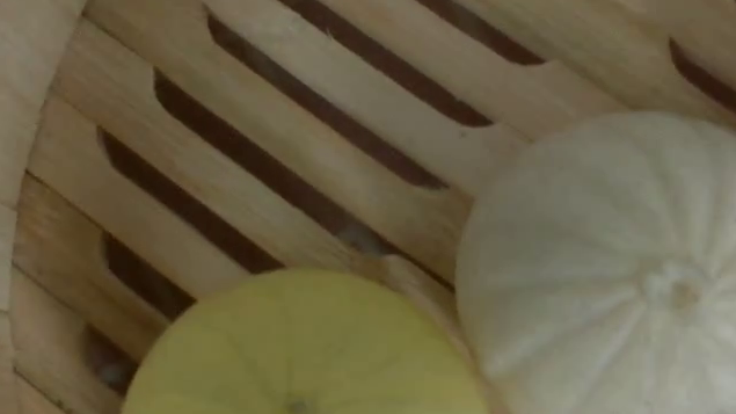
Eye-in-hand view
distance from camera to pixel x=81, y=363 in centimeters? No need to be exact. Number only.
18

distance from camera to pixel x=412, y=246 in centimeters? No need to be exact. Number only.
18

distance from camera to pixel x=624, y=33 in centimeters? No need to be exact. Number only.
19

